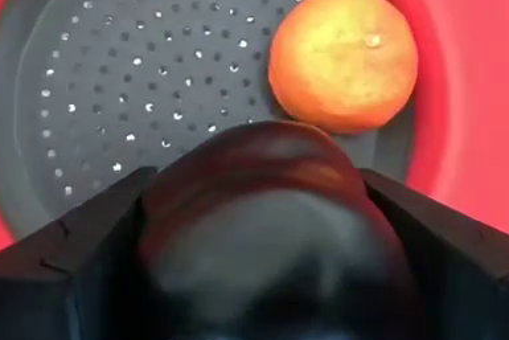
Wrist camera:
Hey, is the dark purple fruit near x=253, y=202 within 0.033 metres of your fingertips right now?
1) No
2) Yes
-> 1)
